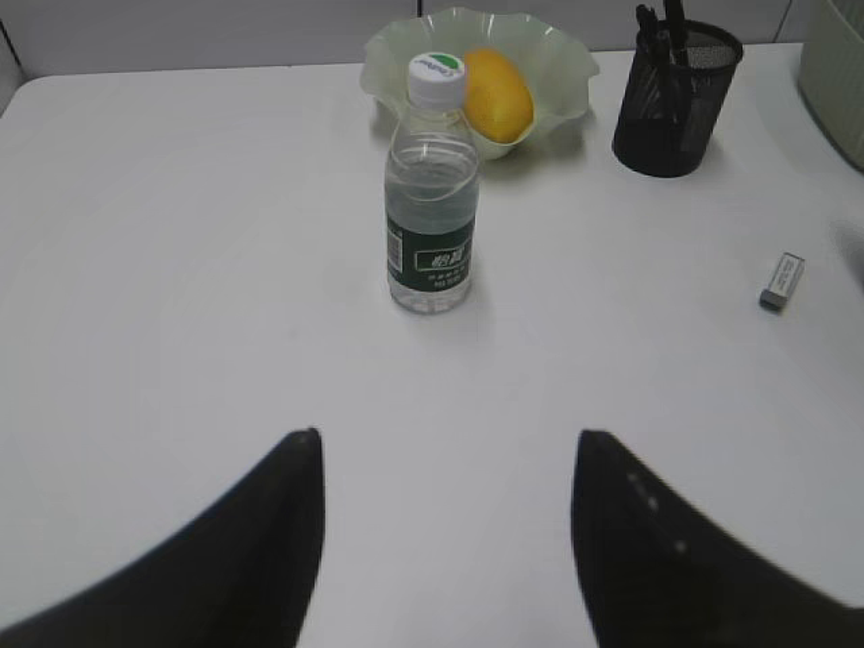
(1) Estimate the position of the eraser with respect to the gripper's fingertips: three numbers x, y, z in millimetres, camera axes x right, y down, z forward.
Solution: 236, -38, 346
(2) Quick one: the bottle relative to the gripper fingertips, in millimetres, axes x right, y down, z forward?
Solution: -4, -105, 262
